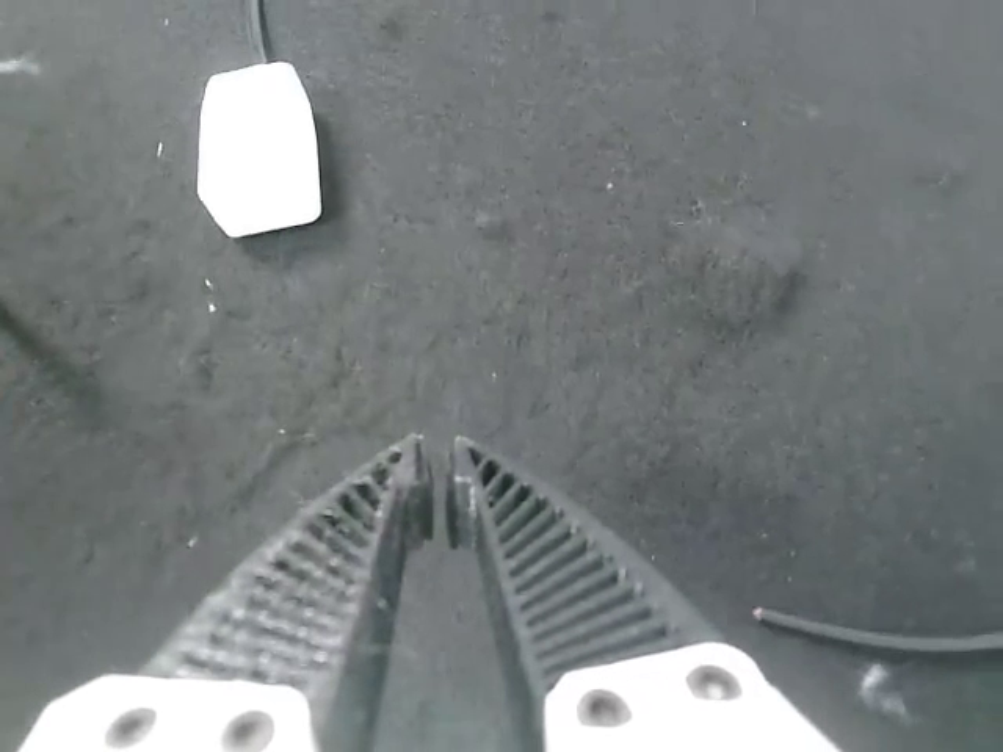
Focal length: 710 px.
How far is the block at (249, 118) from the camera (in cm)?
20.1
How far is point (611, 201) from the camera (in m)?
0.209
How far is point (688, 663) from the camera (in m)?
0.081
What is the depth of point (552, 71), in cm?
22.8
